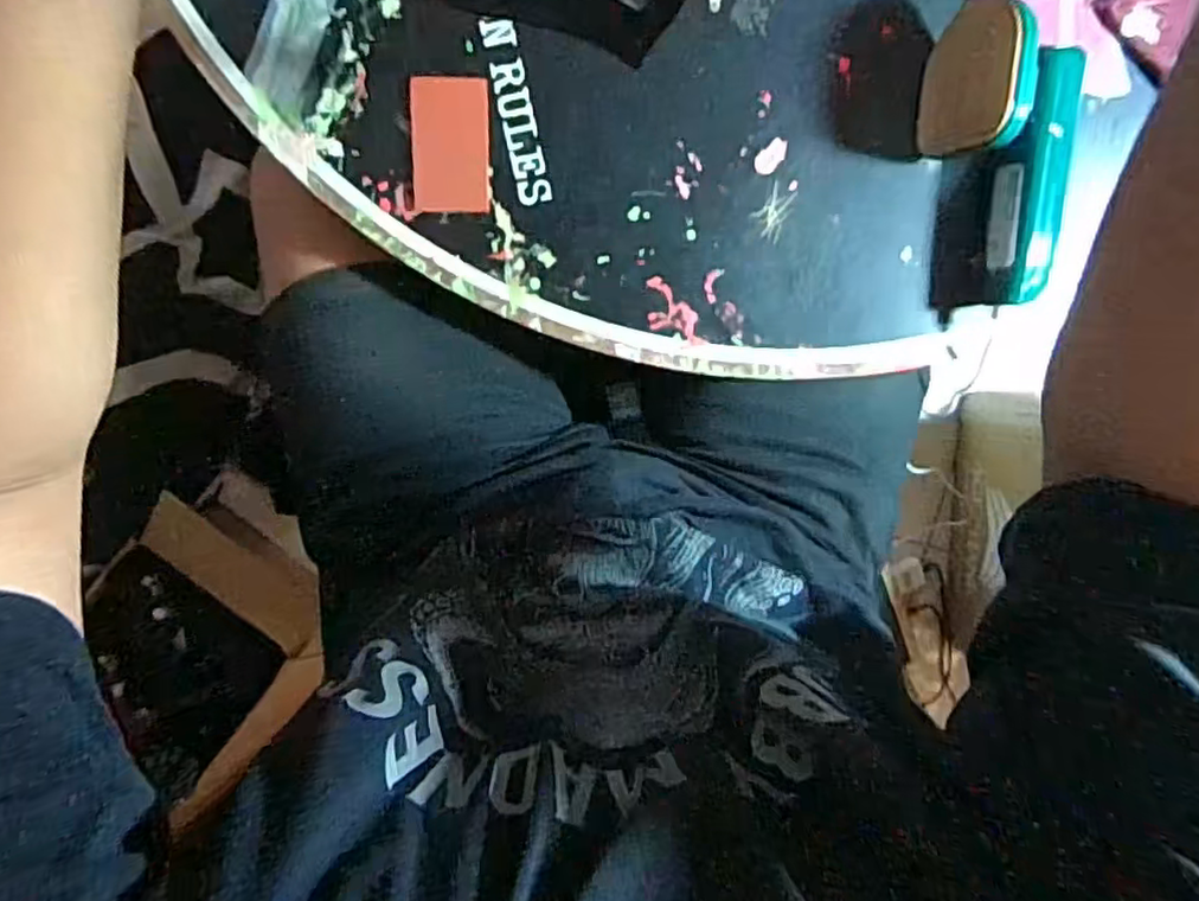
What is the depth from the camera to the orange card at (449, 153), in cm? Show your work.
Edge pixels: (448, 76), (451, 213)
Real size across the line of sight: about 9.3 cm
Apparent size = sqrt((451 - 448)^2 + (213 - 76)^2) = 137 px
Focal length: about 760 px
Depth = focal length * real size / apparent size = 760 * 9.3 / 137 = 51.6 cm
